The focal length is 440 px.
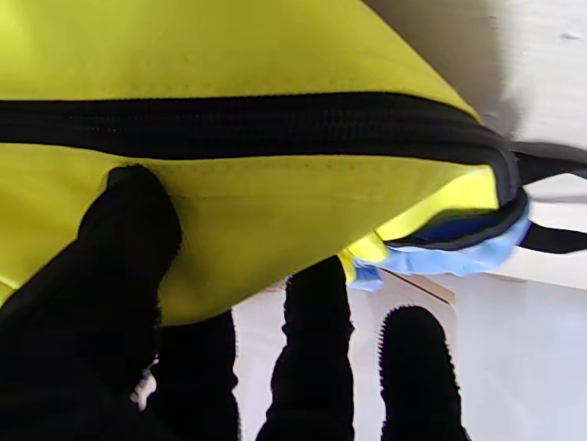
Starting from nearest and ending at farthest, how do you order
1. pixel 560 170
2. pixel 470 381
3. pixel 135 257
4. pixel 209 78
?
pixel 135 257 → pixel 209 78 → pixel 560 170 → pixel 470 381

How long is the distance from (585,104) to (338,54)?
0.135 meters

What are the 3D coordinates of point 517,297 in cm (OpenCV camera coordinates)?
(31.7, 11.2, 71.2)

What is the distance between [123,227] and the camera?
0.280 ft

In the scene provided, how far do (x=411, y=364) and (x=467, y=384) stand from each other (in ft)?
2.041

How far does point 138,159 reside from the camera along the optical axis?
0.122 metres

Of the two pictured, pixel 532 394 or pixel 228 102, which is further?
pixel 532 394

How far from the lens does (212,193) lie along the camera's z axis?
0.405 feet

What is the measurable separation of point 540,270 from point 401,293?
7.15 inches

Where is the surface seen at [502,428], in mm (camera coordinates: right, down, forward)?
(281, 287, 673)

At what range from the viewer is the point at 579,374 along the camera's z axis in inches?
27.39

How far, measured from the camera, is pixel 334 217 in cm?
12.7

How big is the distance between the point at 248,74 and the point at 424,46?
0.088m

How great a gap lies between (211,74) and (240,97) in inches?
0.41

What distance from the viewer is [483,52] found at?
177 mm

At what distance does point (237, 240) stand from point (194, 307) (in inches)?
0.90

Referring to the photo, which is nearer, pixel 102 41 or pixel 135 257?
pixel 135 257

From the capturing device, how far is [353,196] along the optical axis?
0.126 m

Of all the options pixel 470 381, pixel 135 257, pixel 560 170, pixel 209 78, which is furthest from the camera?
pixel 470 381

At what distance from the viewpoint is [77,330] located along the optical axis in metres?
0.061

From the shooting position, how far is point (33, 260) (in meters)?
0.130

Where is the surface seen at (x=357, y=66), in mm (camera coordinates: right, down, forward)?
(16, -41, 120)

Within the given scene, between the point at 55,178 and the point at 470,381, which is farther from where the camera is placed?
the point at 470,381
